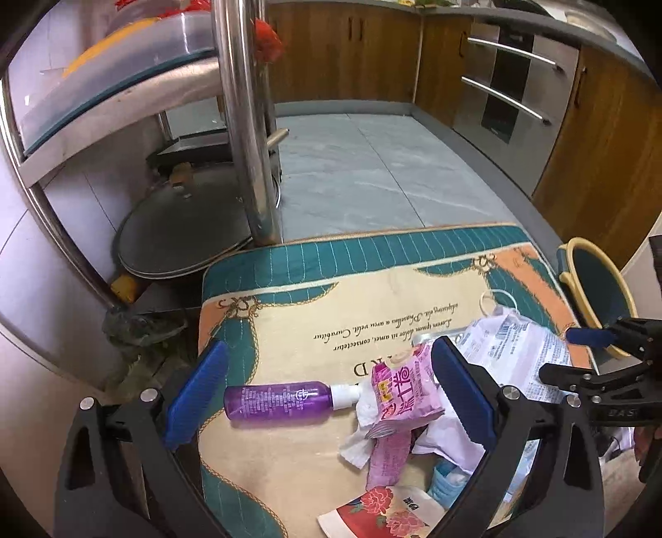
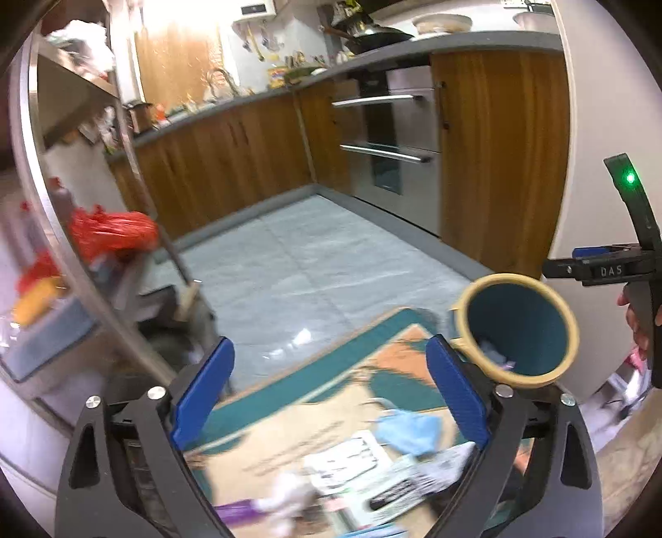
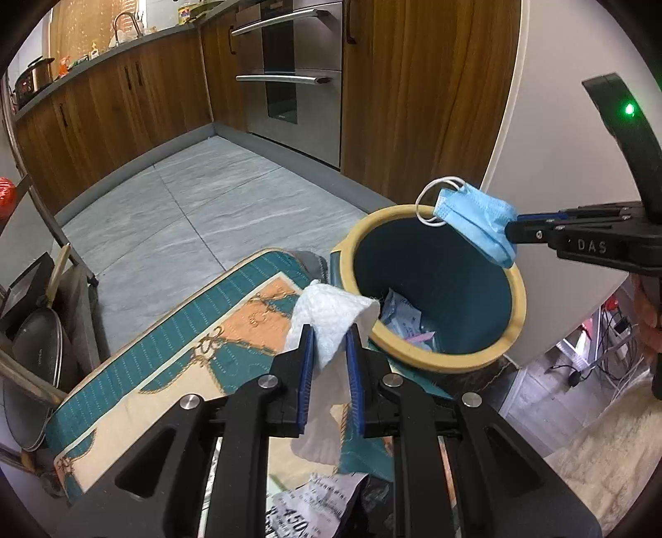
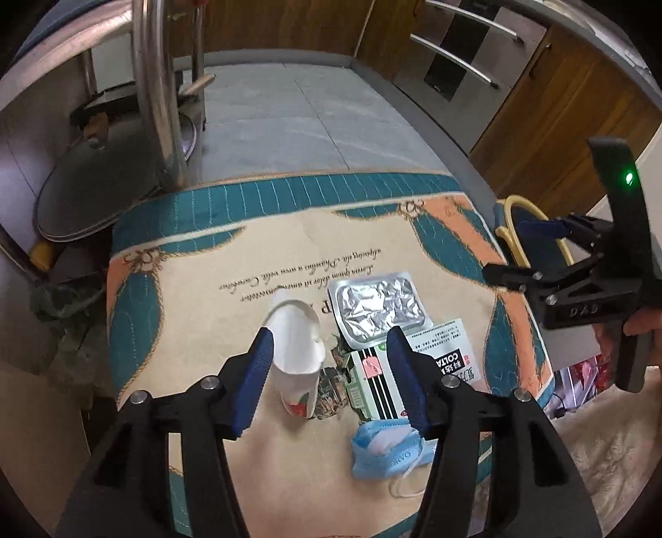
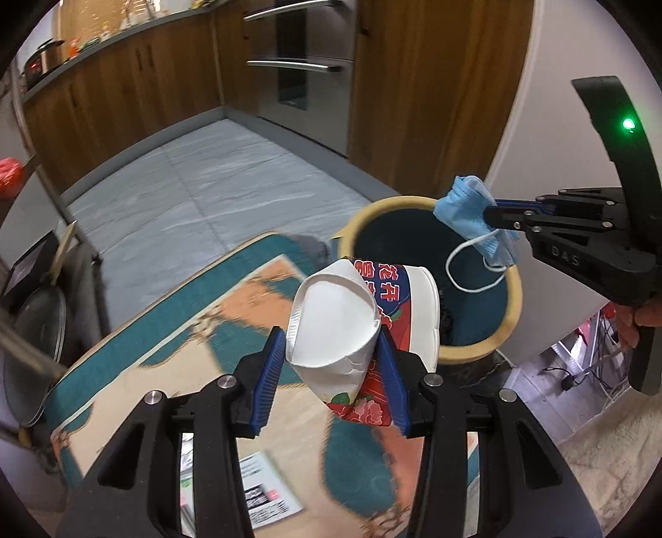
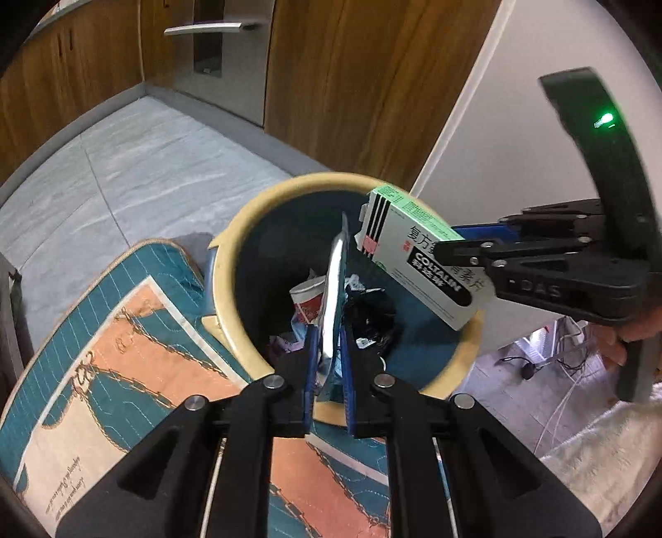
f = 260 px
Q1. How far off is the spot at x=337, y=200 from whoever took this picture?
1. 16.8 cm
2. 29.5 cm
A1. 2

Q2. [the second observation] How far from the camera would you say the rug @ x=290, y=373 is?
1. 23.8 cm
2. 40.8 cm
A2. 2

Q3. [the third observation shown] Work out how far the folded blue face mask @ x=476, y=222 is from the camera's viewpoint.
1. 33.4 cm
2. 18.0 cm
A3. 2

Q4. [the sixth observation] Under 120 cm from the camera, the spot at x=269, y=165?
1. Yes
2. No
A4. 1

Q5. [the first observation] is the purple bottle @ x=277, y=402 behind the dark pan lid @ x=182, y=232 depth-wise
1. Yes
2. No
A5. 2

